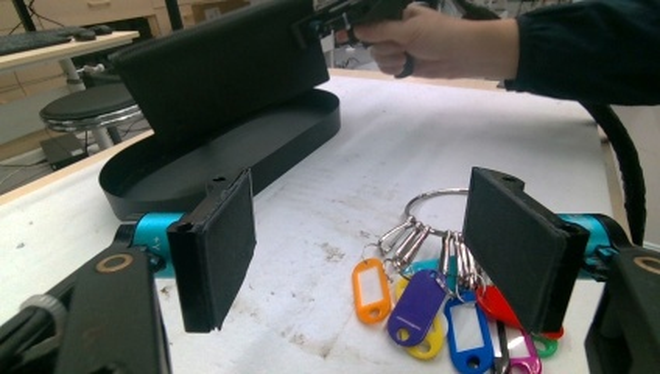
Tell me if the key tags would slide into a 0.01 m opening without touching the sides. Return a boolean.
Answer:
false
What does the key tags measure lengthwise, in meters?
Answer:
It measures roughly 0.047 m.
